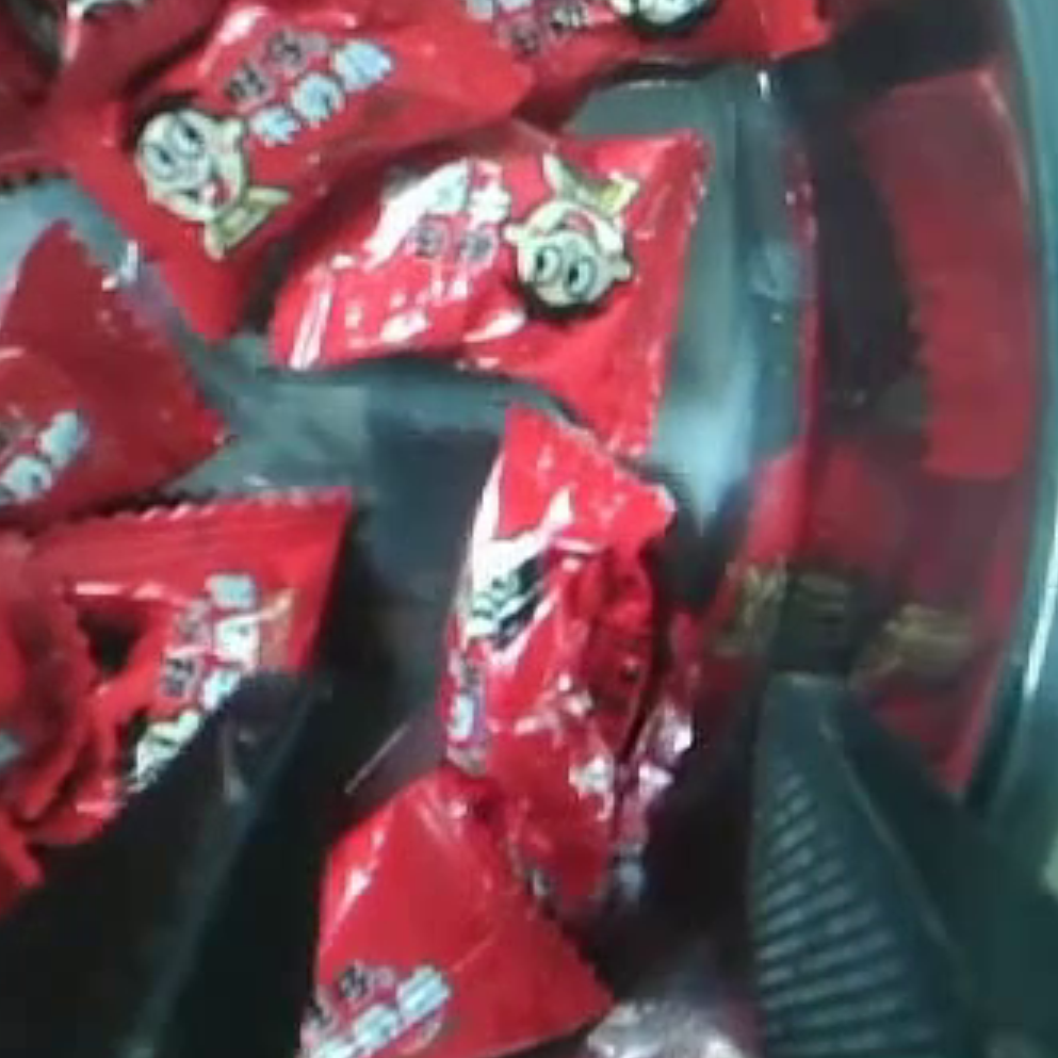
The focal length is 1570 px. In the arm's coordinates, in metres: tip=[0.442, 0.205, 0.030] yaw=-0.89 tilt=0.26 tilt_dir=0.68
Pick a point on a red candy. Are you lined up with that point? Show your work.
Red candy: pixel (522, 257)
Where the gripper would land: (546, 664)
Gap right in the image ~ -0.003 m
Gap up in the image ~ 0.040 m
Image right, in the arm's axes = (cos(yaw), sin(yaw)) = (cos(-0.89), sin(-0.89)) = (0.629, -0.777)
Image up, in the arm's axes = (-sin(yaw), cos(yaw)) = (0.777, 0.629)
Move = gap right * image right + gap up * image up = -0.003 * (0.629, -0.777) + 0.040 * (0.777, 0.629) = (0.029, 0.027) m
Target = tip + move = (0.442, 0.205) + (0.029, 0.027) = (0.471, 0.232) m
Length of the move = sqrt(0.029**2 + 0.027**2) = 0.040 m
Lined up (within 0.02 m)? 0.040 >= 0.02, so no
